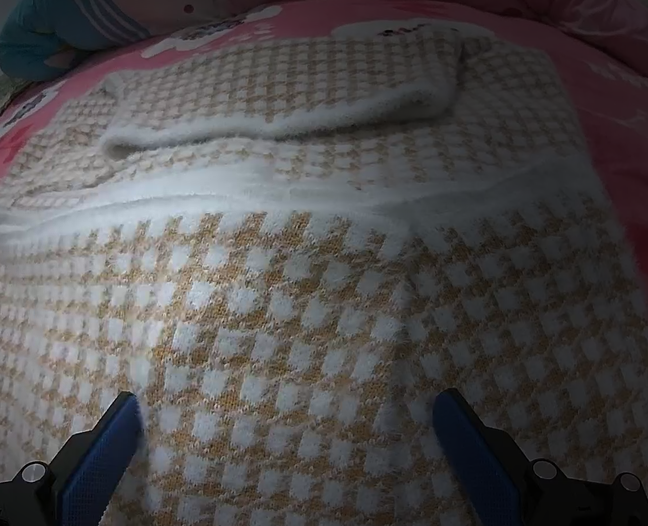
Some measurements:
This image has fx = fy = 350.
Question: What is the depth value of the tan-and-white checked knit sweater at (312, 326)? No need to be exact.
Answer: ~4 inches

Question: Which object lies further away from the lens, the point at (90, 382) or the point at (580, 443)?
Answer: the point at (90, 382)

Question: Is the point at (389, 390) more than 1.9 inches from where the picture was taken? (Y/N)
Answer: Y

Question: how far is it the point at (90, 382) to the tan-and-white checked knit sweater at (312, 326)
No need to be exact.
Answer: ~3 inches

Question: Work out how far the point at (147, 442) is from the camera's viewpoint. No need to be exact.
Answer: ~3 inches

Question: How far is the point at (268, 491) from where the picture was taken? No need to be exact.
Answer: ~3 inches

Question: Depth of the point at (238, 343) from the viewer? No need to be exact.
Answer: ~4 inches

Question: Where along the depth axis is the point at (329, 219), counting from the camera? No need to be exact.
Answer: ~4 inches

